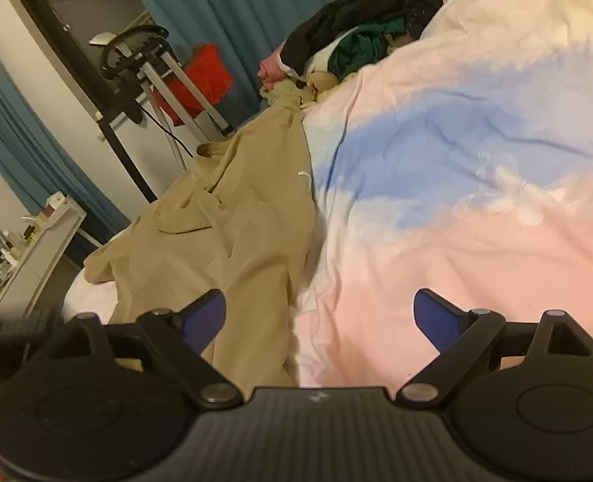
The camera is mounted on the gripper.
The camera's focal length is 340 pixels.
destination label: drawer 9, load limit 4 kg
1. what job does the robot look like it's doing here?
handling laundry on a bed
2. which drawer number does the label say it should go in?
the label says it goes in drawer 9.
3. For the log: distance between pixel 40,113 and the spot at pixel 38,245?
0.763 m.
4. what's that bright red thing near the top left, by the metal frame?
it looks like a piece of red cloth.
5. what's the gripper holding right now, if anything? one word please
nothing
